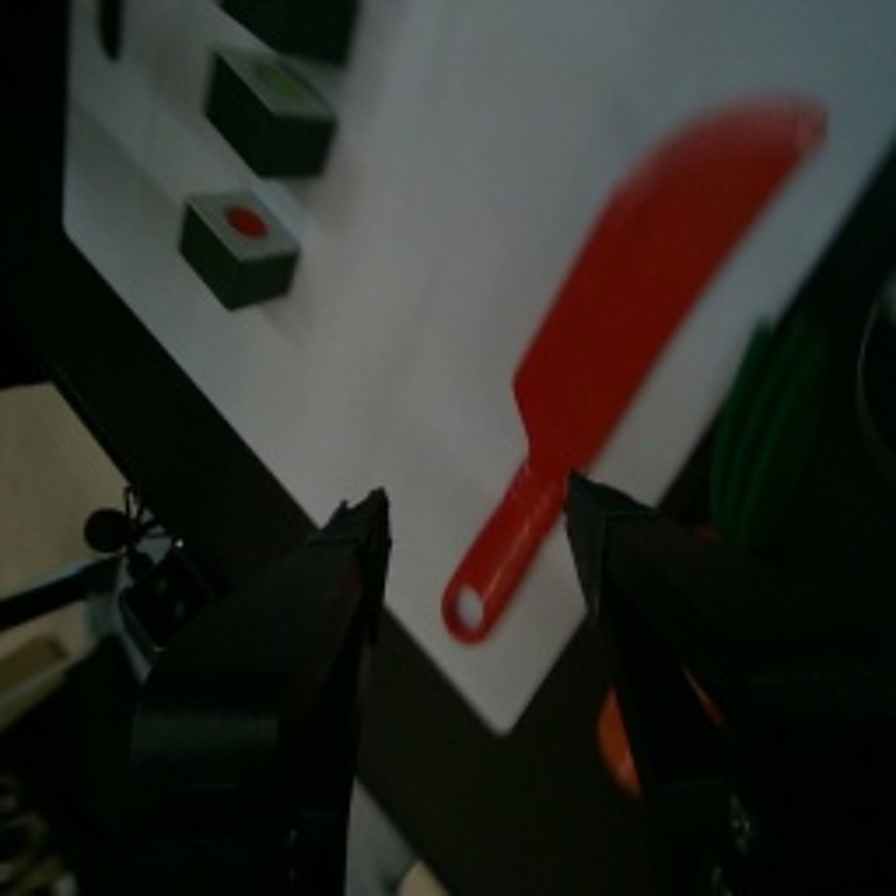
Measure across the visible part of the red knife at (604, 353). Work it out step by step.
True size ≈ 4.1 cm
Opposite edges: (547, 315), (643, 379)
Apparent size = √((643 − 547)² + (379 − 315)²) = 115 px
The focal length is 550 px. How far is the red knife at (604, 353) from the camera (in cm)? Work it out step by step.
Depth = focal length × true size / apparent size = 550 × 4.1 / 115 = 19.6 cm
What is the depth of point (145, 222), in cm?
35.1
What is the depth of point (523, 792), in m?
0.26
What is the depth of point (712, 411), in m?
0.19
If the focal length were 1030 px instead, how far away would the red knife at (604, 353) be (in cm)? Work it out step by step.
Depth = focal length × true size / apparent size = 1030 × 4.1 / 115 = 36.7 cm
